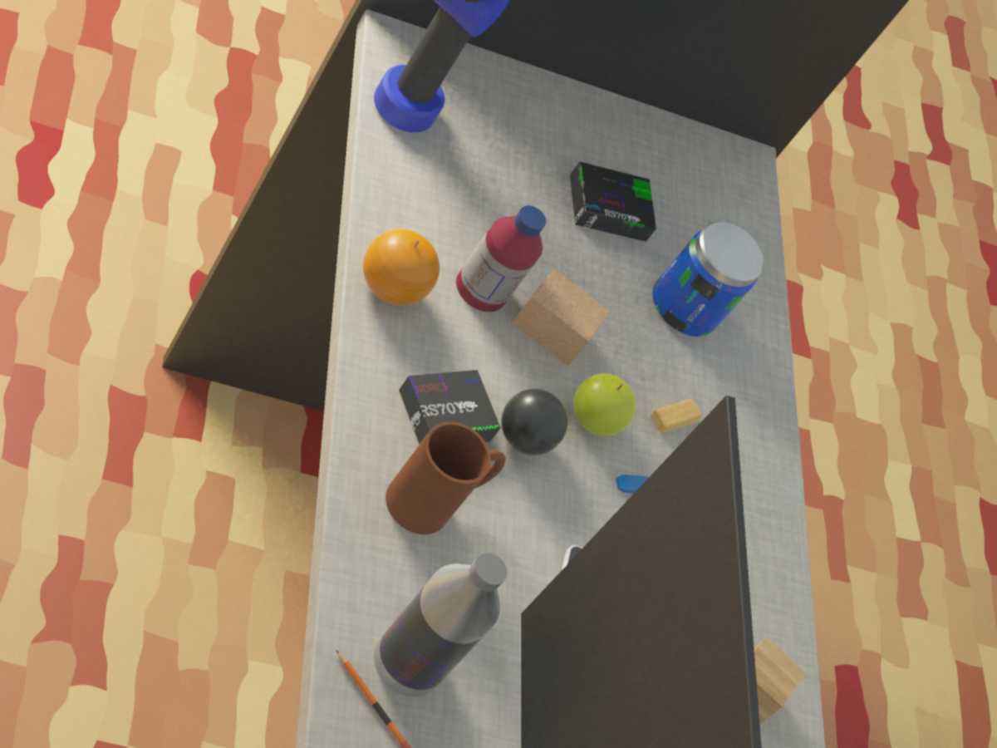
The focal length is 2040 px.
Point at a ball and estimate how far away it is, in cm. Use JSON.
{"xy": [534, 421], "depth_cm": 199.9}
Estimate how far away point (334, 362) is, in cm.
202.2
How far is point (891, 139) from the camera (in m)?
3.87
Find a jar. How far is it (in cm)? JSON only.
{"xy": [708, 278], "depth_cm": 216.5}
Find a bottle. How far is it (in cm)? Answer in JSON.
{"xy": [502, 260], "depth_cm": 206.8}
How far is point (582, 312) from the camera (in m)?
2.12
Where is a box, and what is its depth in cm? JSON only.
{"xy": [449, 402], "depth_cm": 200.7}
